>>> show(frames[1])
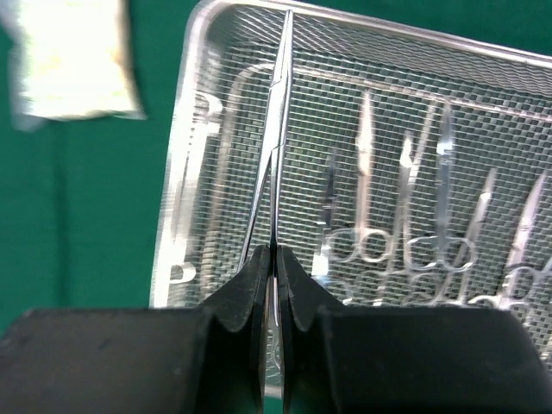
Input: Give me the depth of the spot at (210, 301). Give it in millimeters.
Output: ~86 mm
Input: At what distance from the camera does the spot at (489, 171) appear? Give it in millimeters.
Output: ~263 mm
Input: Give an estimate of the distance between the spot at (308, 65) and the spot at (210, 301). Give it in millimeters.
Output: ~218 mm
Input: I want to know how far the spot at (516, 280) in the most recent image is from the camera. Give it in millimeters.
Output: ~277 mm
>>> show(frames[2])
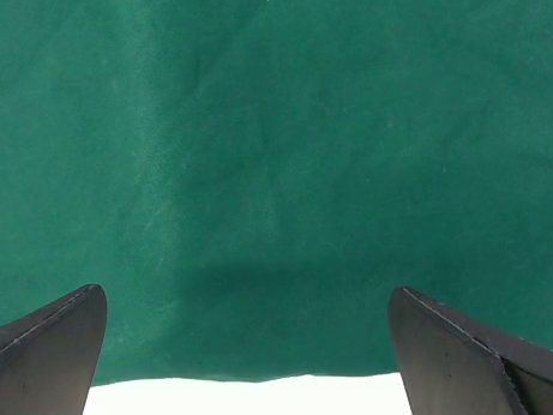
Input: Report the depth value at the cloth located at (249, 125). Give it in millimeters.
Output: ~219 mm
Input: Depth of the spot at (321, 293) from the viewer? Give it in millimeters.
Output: ~241 mm
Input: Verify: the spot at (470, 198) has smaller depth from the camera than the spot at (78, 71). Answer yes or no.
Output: no
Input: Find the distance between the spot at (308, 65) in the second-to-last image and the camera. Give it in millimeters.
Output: ~256 mm
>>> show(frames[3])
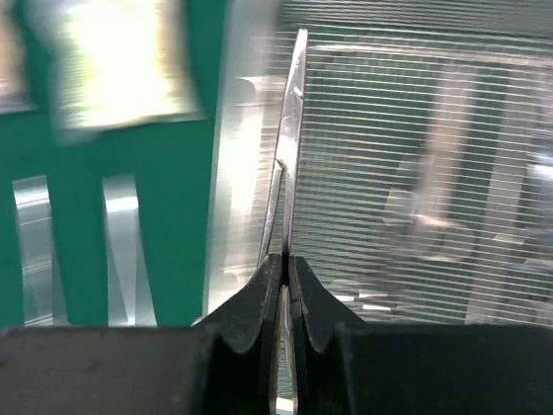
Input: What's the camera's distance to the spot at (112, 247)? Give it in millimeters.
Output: ~312 mm
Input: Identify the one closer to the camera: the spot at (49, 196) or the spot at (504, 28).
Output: the spot at (504, 28)
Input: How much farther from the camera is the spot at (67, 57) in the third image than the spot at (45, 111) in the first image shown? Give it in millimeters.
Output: 45 mm
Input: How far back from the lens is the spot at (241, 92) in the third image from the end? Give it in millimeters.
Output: ~261 mm
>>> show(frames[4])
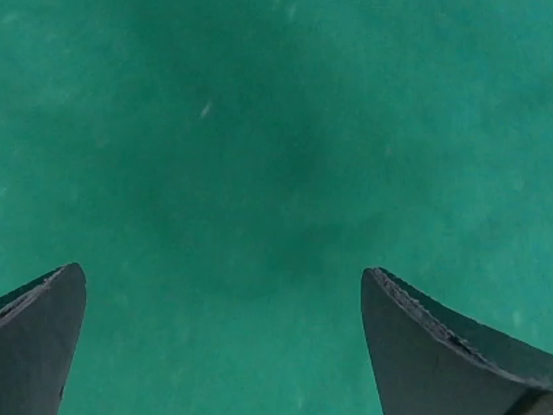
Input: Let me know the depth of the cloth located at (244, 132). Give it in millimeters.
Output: ~184 mm
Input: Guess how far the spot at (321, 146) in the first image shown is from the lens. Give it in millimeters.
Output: ~266 mm
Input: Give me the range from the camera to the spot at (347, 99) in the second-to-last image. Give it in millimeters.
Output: ~265 mm
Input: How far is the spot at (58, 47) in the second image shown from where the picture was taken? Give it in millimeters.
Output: ~217 mm
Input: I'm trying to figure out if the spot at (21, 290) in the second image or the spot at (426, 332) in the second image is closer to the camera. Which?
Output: the spot at (426, 332) in the second image
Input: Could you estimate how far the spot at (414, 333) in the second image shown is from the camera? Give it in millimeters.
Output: ~124 mm
